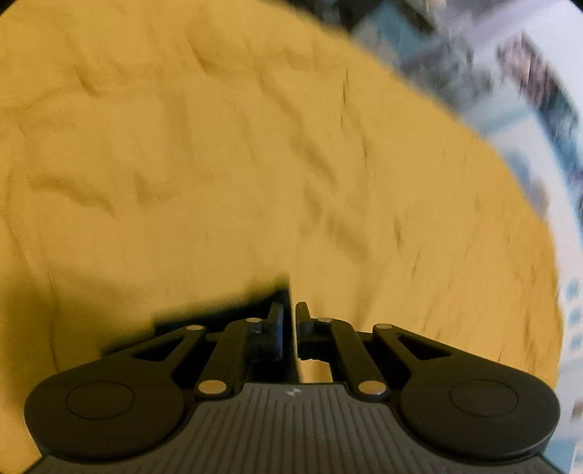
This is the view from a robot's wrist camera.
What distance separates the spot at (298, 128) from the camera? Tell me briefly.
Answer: The spot at (298, 128) sits 23.6 centimetres from the camera.
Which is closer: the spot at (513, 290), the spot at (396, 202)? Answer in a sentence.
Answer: Looking at the spot at (513, 290) and the spot at (396, 202), what sits nearer the lens is the spot at (396, 202).
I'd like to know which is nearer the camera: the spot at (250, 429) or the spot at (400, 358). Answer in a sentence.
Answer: Of the spot at (250, 429) and the spot at (400, 358), the shallower in depth is the spot at (250, 429).
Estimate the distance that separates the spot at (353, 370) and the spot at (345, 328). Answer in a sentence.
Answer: As the crow flies, the spot at (353, 370) to the spot at (345, 328) is 2.8 centimetres.
